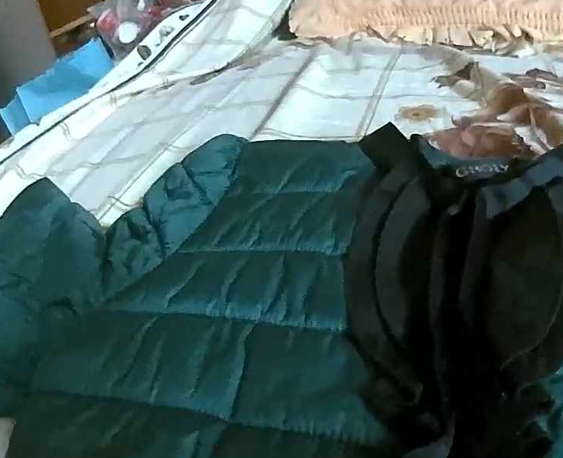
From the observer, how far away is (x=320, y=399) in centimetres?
17.0

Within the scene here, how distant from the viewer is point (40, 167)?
1.930ft

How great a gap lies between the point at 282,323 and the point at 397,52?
505 millimetres

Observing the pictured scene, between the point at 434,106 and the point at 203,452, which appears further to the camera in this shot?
the point at 434,106

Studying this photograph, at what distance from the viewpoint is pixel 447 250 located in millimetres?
209

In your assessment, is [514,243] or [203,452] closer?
[203,452]

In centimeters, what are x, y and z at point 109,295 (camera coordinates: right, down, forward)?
(-9.8, 3.2, 25.4)

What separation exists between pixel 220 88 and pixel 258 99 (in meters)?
0.106

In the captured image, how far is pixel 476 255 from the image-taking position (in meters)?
0.202

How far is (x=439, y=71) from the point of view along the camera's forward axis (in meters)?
0.496

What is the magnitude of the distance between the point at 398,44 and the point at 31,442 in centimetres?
82.0

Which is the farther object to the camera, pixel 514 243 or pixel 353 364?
pixel 514 243

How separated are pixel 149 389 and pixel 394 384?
10.7 cm

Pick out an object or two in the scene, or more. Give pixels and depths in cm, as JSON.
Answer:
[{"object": "dark green quilted jacket", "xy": [267, 358], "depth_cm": 19.3}]

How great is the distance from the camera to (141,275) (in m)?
0.263

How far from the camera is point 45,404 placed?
0.685ft

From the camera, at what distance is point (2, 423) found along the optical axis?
0.816 feet

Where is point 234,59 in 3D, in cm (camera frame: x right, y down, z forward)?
(-10.0, -32.1, 85.1)
